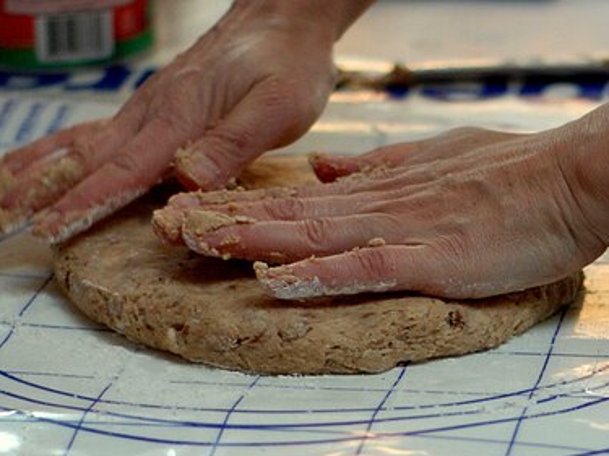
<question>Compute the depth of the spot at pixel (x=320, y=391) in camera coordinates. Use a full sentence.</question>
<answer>The camera depth at the spot at pixel (x=320, y=391) is 85.4 cm.</answer>
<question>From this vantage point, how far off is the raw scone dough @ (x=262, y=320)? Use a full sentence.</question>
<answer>The depth of the raw scone dough @ (x=262, y=320) is 86.0 cm.</answer>
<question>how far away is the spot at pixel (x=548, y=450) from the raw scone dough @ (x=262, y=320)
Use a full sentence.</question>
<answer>The distance separating the raw scone dough @ (x=262, y=320) and the spot at pixel (x=548, y=450) is roughly 12.4 cm.</answer>
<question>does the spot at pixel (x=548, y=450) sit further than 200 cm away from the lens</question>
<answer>No.</answer>
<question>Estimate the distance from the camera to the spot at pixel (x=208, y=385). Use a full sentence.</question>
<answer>The spot at pixel (x=208, y=385) lies at roughly 86.1 cm from the camera.</answer>
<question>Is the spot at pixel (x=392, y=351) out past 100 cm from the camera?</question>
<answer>No.</answer>
